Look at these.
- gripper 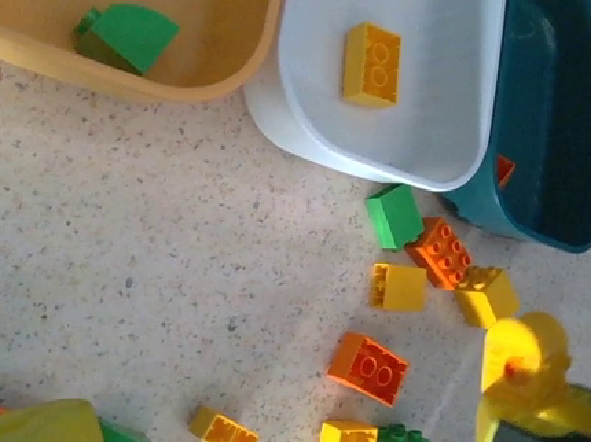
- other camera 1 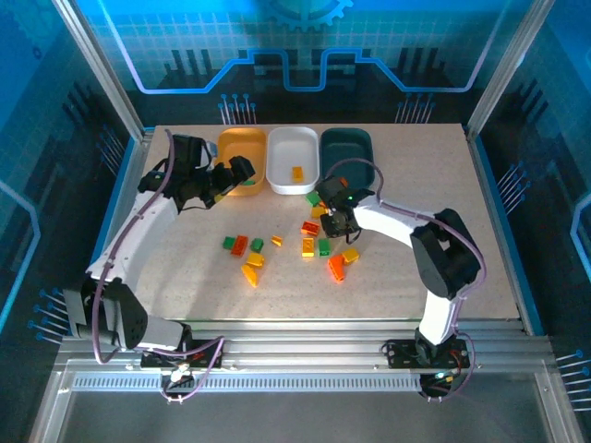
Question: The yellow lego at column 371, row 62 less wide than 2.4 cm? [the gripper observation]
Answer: No.

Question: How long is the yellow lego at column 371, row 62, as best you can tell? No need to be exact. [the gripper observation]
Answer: Estimated 5 cm.

